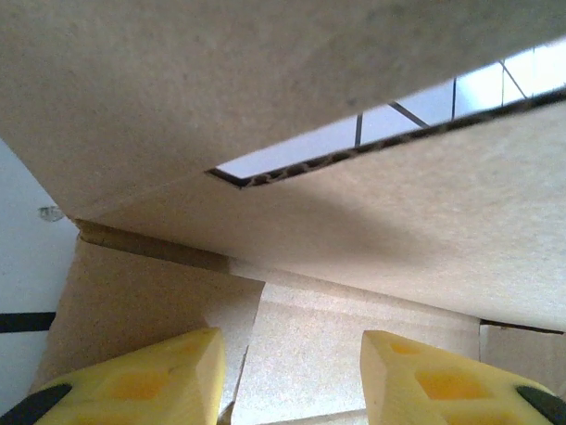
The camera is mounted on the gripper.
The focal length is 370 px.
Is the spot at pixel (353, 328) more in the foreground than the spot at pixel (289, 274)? No.
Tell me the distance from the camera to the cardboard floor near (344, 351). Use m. About 0.148m.
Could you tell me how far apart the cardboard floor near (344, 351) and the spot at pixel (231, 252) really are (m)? About 0.074m.
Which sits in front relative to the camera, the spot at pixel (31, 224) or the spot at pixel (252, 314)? The spot at pixel (31, 224).
